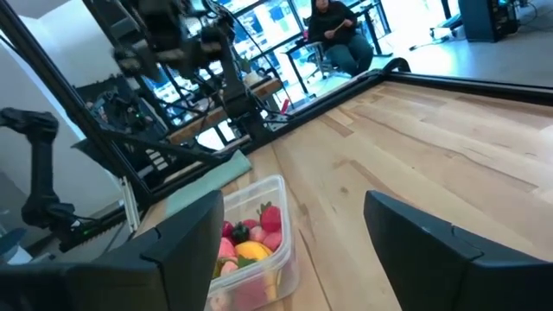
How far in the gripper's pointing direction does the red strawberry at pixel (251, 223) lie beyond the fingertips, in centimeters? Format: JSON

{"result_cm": 24.5}

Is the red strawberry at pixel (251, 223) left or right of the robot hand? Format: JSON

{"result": "left"}

